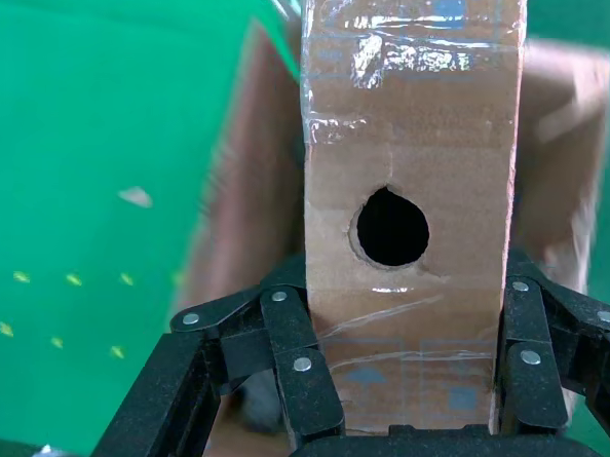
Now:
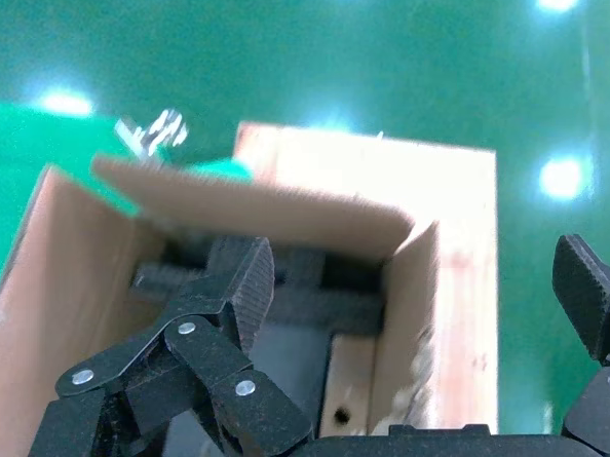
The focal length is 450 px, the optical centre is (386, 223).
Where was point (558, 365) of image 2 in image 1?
out of view
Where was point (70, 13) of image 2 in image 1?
out of view
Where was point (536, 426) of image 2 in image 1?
out of view
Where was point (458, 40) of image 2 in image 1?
out of view
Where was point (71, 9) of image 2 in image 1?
out of view
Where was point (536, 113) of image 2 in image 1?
out of view
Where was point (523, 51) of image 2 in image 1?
out of view
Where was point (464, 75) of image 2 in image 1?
out of view
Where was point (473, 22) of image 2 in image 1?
out of view
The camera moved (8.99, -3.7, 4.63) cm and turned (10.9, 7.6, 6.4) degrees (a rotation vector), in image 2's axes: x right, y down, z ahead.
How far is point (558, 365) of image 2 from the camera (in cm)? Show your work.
In image 1: out of view, so can't triangulate
Estimated depth ≈ 50.4 cm
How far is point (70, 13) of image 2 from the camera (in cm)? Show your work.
In image 1: out of view, so can't triangulate
Estimated depth ≈ 48.9 cm
